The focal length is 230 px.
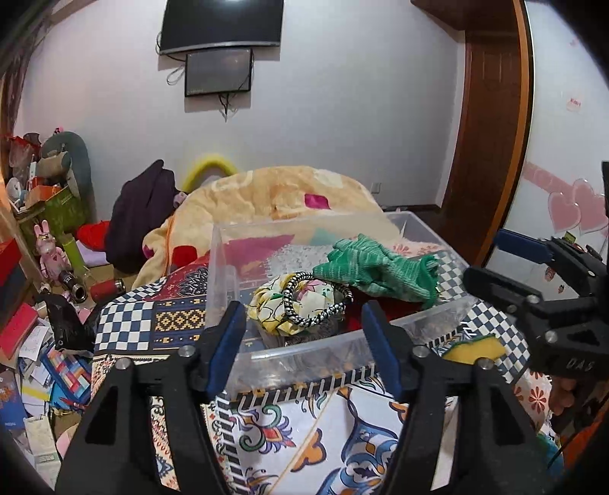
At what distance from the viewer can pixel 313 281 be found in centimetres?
19.7

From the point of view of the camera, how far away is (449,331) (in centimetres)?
21.7

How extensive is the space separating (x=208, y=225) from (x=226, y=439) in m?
0.596

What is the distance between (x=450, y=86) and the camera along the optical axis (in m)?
1.494

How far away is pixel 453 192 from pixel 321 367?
239.2cm

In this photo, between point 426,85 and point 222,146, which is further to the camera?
point 426,85

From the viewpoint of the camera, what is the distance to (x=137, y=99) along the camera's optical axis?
3.061 ft

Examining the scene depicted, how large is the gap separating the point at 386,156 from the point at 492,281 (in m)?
1.879

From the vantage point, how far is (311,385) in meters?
0.180

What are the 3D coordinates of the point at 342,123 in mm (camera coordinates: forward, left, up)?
(1469, -261, 863)

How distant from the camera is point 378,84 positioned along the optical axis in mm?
1364

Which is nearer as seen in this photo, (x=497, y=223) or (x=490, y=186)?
(x=497, y=223)

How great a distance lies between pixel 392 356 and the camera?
0.072 metres

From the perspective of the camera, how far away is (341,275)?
0.193 metres

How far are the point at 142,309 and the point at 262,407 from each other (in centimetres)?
18.0

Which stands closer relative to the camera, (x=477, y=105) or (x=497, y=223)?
(x=497, y=223)

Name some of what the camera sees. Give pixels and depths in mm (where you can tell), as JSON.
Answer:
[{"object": "green knitted sock", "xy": [377, 270], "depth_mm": 184}, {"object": "black-and-white braided ring", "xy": [318, 301]}, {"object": "yellow floral cloth", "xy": [274, 308], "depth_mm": 175}, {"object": "dark garment", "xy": [145, 213], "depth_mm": 622}, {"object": "wooden door", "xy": [491, 133], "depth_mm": 1341}, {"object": "clear plastic bin", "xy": [305, 352]}]

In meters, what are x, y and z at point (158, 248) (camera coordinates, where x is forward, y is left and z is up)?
(0.524, 0.380, -0.005)
